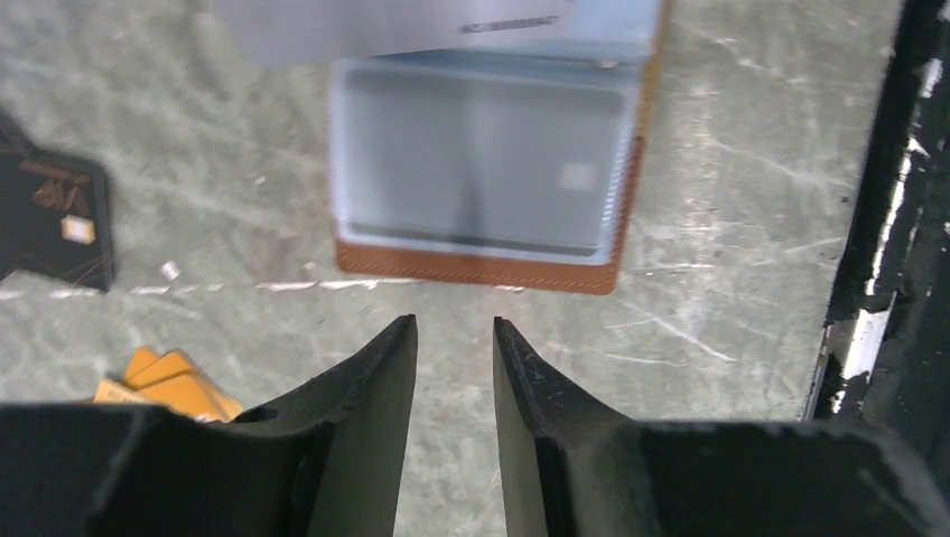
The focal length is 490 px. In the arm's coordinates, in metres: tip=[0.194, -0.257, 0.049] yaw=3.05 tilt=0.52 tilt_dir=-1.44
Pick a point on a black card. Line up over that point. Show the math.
Black card: at (54, 212)
Spot straight below the gripper: (469, 282)
Gap right in the picture ~ -0.164 m
Gap up in the picture ~ 0.021 m
Picture right, in the arm's axes = (cos(yaw), sin(yaw)) = (cos(3.05), sin(3.05)) = (-0.996, 0.091)
Picture up, in the arm's axes = (-sin(yaw), cos(yaw)) = (-0.091, -0.996)
Move = gap right * picture right + gap up * picture up = -0.164 * (-0.996, 0.091) + 0.021 * (-0.091, -0.996) = (0.161, -0.036) m
Goal = tip + move = (0.194, -0.257) + (0.161, -0.036) = (0.355, -0.293) m
Distance to move = sqrt(0.161**2 + (-0.036)**2) = 0.165 m
Lined up before moving (within 0.02 m)? 0.165 >= 0.02, so no
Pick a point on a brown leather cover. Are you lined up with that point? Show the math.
Brown leather cover: at (368, 260)
Spot straight below the gripper: (469, 282)
Gap right in the picture ~ -0.038 m
Gap up in the picture ~ 0.009 m
Picture right, in the arm's axes = (cos(yaw), sin(yaw)) = (cos(3.05), sin(3.05)) = (-0.996, 0.091)
Picture up, in the arm's axes = (-sin(yaw), cos(yaw)) = (-0.091, -0.996)
Move = gap right * picture right + gap up * picture up = -0.038 * (-0.996, 0.091) + 0.009 * (-0.091, -0.996) = (0.037, -0.012) m
Goal = tip + move = (0.194, -0.257) + (0.037, -0.012) = (0.231, -0.269) m
Distance to move = sqrt(0.037**2 + (-0.012)**2) = 0.039 m
Lined up (within 0.02 m)? 0.039 >= 0.02, so no
